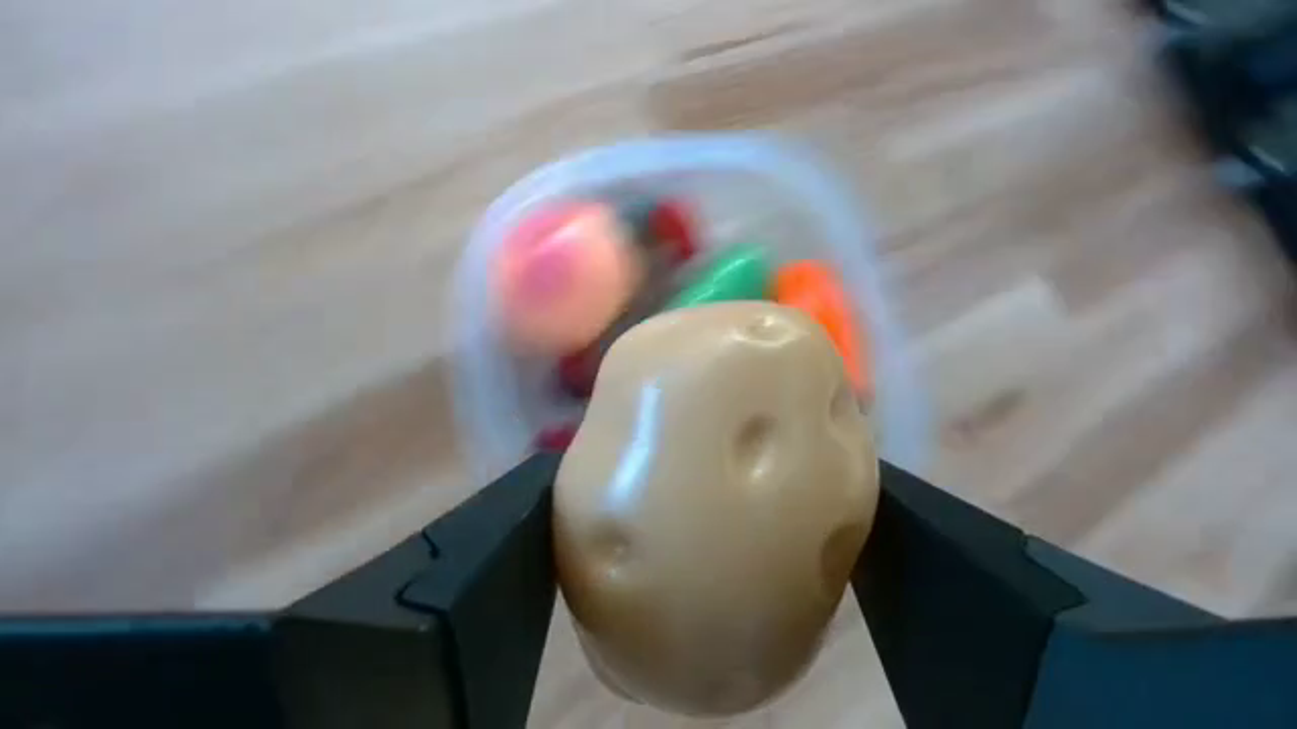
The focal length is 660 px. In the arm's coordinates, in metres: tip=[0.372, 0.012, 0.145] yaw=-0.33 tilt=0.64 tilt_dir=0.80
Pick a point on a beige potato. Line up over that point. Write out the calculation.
Beige potato: pixel (714, 497)
Going straight down, the gripper lands at: (714, 484)
Error right in the picture ≈ -0.012 m
Error up in the picture ≈ -0.003 m
Picture right, in the arm's axes = (cos(yaw), sin(yaw)) = (cos(-0.33), sin(-0.33)) = (0.946, -0.324)
Picture up, in the arm's axes = (-sin(yaw), cos(yaw)) = (0.324, 0.946)
Move = error right × picture right + error up × picture up = -0.012 × (0.946, -0.324) + (-0.003) × (0.324, 0.946) = (-0.012, 0.001) m
New position = tip + move = (0.372, 0.012) + (-0.012, 0.001) = (0.360, 0.013) m
Length of the move = √((-0.012)² + 0.001²) = 0.012 m
Already lined up (within 0.02 m)? 0.012 < 0.02, so yes
